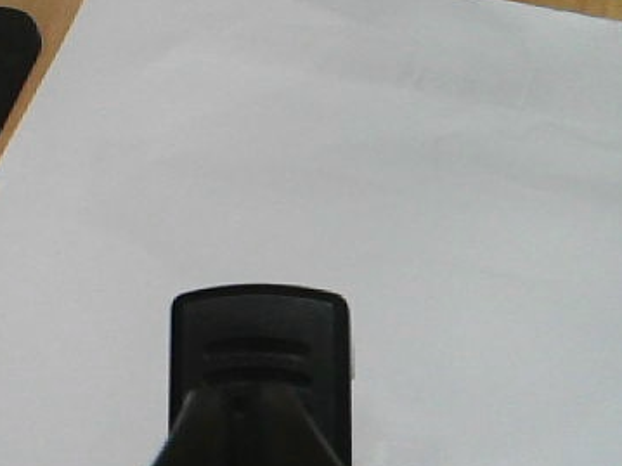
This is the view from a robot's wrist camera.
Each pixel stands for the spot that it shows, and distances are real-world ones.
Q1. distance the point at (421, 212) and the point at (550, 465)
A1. 7.9 centimeters

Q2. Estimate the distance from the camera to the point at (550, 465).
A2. 21.9 centimeters

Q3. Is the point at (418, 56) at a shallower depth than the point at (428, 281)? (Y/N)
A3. N

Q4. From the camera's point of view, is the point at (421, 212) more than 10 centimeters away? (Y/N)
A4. Y

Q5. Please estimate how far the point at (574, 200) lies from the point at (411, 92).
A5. 6.2 centimeters

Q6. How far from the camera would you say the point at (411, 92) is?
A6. 27.9 centimeters

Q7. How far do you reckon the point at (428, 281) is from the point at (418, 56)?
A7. 8.3 centimeters

